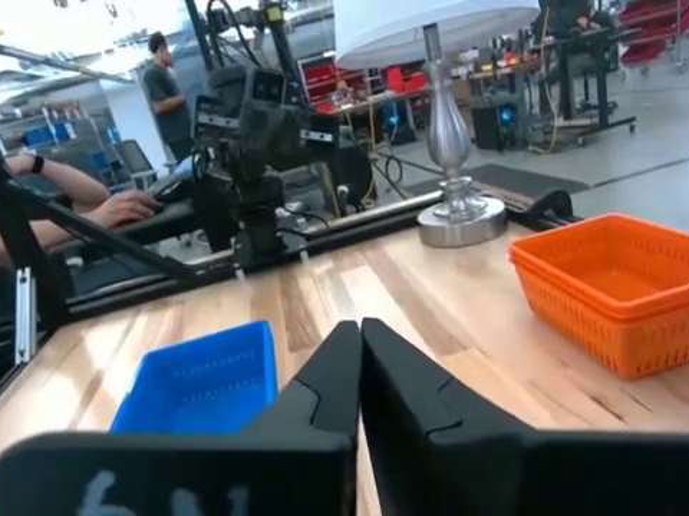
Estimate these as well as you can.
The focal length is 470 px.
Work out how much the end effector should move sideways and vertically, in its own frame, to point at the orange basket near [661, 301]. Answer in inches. 9 right and 3 down
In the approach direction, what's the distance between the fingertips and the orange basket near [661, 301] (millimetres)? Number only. 177
